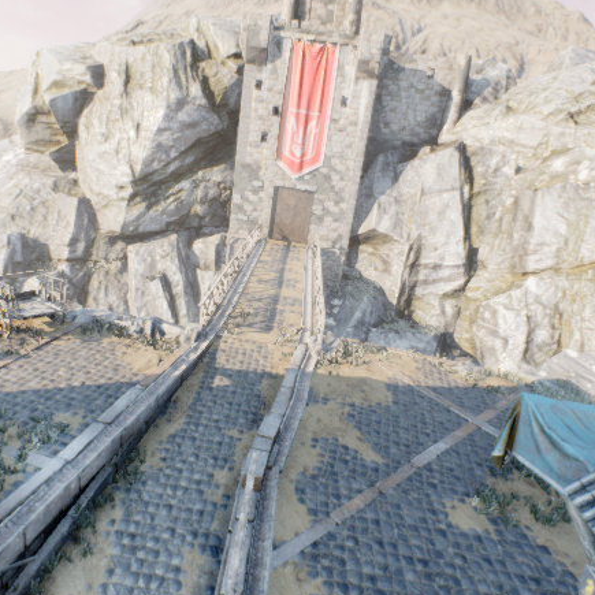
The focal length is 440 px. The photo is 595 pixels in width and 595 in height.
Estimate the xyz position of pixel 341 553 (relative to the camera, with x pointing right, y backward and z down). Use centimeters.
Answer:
(77, -808, 457)

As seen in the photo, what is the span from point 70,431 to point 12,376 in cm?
311

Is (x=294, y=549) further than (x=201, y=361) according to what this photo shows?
No

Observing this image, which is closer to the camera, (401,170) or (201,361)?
(201,361)

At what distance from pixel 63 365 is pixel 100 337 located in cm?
209

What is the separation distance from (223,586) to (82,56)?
39.6 m

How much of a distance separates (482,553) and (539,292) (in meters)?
19.9

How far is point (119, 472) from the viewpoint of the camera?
10343 millimetres

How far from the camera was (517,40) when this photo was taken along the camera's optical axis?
66646 mm

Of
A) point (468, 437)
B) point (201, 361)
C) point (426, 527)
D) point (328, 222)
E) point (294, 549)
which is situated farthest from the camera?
point (328, 222)

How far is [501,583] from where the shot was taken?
8.06 meters

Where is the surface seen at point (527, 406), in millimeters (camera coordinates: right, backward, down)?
(3974, -7877, 1883)

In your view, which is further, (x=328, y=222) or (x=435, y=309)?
(x=328, y=222)

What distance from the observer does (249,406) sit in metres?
12.9

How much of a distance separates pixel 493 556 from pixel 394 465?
2604 millimetres

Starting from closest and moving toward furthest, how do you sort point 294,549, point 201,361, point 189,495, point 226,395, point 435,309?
point 294,549
point 189,495
point 226,395
point 201,361
point 435,309

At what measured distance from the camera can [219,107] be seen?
3175 cm

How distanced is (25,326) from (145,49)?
25.7 metres

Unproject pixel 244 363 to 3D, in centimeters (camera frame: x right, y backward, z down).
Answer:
(-181, -1463, 216)

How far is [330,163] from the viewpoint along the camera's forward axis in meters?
31.1

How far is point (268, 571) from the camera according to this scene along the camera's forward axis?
7423mm

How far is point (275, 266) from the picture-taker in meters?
25.8

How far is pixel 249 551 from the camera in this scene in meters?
7.63
